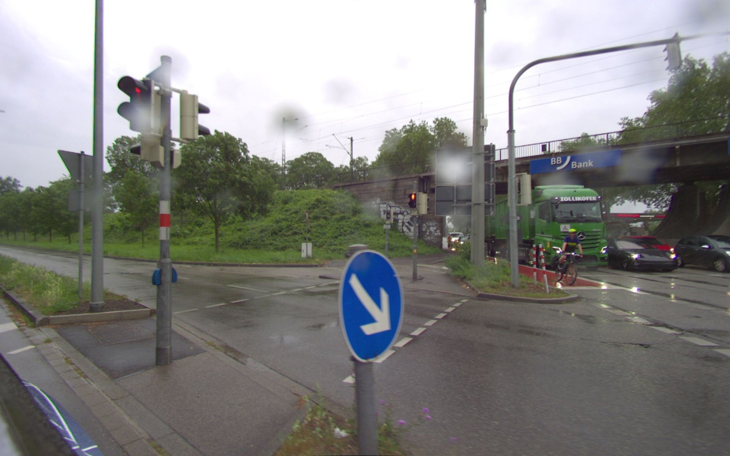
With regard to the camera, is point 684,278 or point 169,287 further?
point 684,278

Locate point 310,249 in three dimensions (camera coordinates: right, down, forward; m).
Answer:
(-2.95, 1.34, 22.95)

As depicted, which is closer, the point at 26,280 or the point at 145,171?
the point at 26,280

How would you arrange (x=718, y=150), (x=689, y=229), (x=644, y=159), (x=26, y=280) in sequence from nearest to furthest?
(x=26, y=280) → (x=718, y=150) → (x=644, y=159) → (x=689, y=229)

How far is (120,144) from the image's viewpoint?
52673 mm

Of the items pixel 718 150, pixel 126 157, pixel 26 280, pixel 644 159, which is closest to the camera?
pixel 26 280

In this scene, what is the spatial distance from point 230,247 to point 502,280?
24077mm

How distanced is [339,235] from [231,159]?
947 centimetres

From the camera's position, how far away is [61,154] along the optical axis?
24.8ft

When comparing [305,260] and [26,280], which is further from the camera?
[305,260]

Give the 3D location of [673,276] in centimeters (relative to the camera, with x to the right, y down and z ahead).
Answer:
(1235, 189, 1489)

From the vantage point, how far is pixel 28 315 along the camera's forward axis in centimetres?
666

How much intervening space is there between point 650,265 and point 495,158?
830cm

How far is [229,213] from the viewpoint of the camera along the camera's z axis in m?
26.2

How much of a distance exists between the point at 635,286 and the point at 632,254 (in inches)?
220

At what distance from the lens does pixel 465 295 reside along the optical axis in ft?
34.3

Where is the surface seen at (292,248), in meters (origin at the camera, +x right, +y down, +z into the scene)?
(-4.81, 1.50, 27.35)

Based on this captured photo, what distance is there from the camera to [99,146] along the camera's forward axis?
22.0ft

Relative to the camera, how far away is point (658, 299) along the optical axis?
9184mm

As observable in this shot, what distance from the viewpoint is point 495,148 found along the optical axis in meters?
14.0

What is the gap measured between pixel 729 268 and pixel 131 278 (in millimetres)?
23791

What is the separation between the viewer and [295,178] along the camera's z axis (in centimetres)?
7469

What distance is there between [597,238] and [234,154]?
21.5 m
